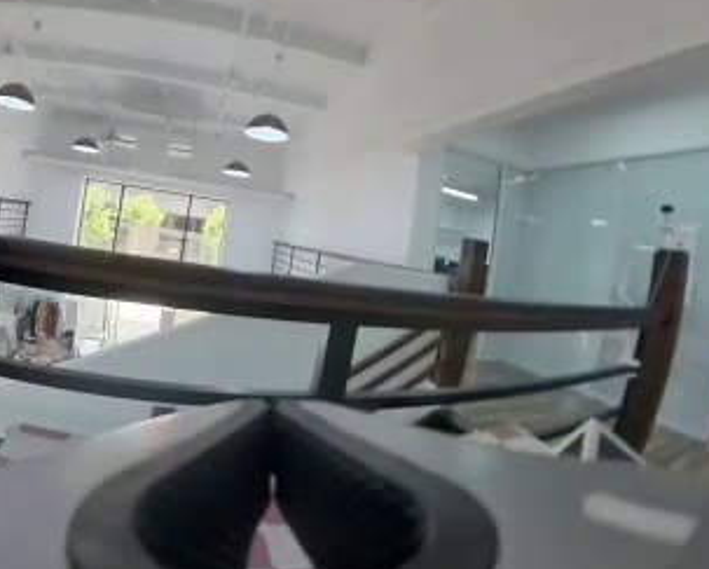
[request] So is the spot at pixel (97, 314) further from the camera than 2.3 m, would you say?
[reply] Yes.
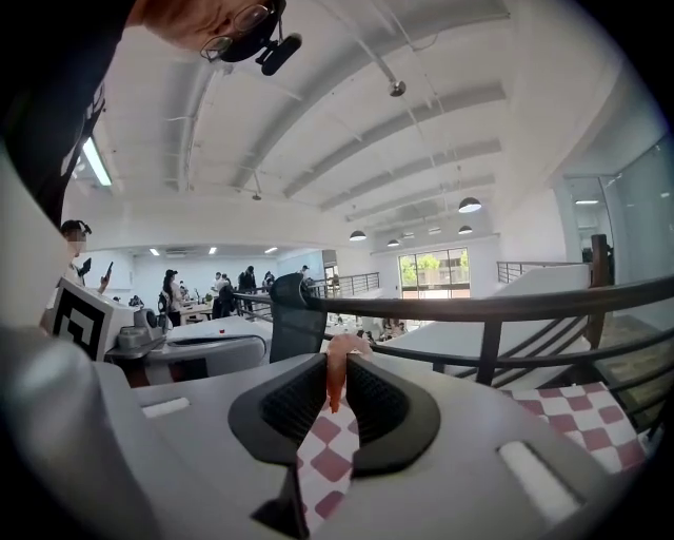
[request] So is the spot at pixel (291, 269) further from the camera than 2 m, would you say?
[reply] Yes.
